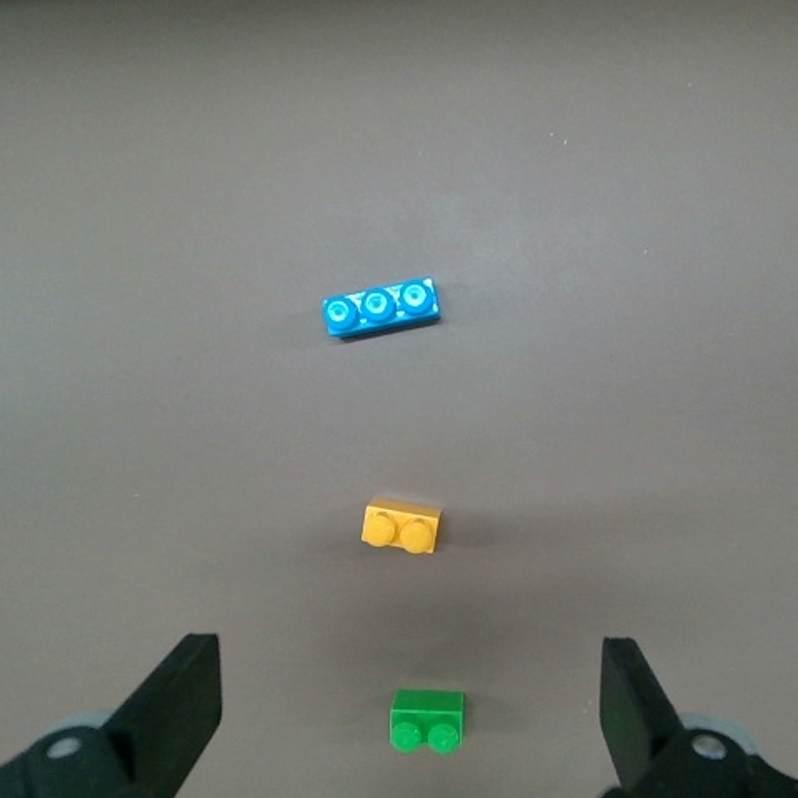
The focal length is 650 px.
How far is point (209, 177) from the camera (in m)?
0.573
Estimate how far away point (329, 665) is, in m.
0.597
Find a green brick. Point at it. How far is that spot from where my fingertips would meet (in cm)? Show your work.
Where the fingertips would meet: pixel (414, 651), depth ≈ 16.4 cm
Green brick: pixel (427, 723), depth ≈ 55.1 cm
Ahead = object depth − fingertip depth = 55.1 − 16.4 = 38.7 cm
Right of the fingertips ≈ -1.3 cm
Down from the fingertips ≈ 21.0 cm
Straight-line distance = √(ahead² + right² + down²) = √(38.7² + (-1.3)² + 21.0²) = 44.0 cm
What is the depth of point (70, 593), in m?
0.600
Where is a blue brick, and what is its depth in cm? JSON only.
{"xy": [384, 309], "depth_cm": 53.4}
